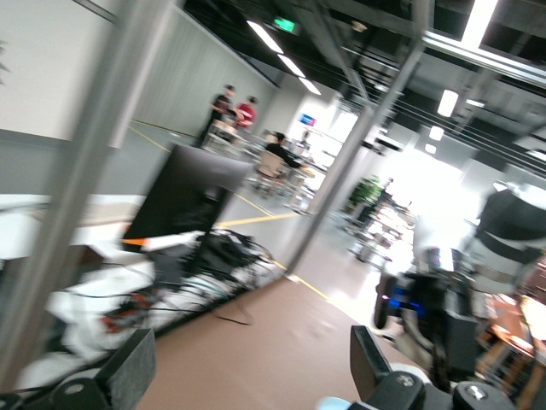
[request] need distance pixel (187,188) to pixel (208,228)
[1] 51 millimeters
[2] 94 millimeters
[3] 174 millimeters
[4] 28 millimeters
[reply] [3]
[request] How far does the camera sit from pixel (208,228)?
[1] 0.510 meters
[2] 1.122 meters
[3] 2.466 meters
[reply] [2]
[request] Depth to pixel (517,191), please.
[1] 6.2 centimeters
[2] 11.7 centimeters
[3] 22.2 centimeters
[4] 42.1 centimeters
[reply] [4]
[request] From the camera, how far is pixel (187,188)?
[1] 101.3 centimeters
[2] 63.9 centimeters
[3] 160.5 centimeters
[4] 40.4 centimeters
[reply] [1]
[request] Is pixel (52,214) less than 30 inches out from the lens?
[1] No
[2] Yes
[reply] [2]
